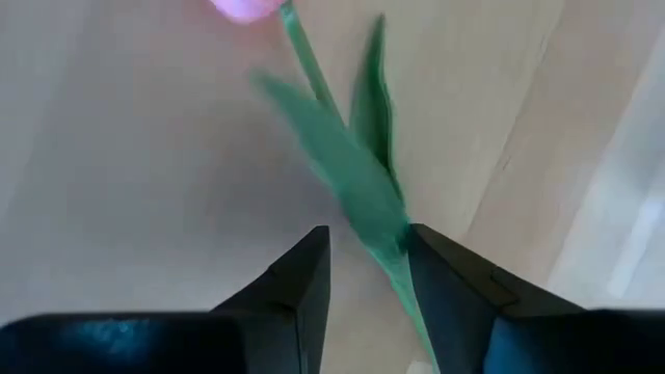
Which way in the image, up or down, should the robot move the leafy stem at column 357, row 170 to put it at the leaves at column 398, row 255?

Down

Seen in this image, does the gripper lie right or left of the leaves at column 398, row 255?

Left

